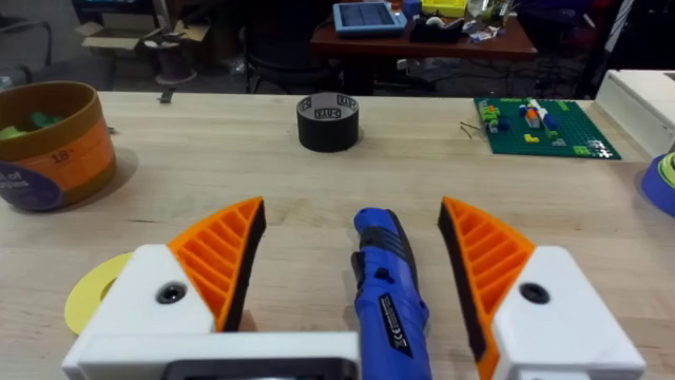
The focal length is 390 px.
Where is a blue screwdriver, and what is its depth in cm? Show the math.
Location: (385, 285)
Opposite edges: (356, 296), (419, 292)
Size in pixels = √((419 - 356)² + (296 - 292)²) = 63 px
Actual size ≈ 5.0 cm
Depth = focal length × actual size / size in pixels = 390 × 5.0 / 63 = 31.0 cm
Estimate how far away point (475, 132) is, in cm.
56.3
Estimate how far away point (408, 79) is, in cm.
277.4
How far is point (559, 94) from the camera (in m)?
2.607
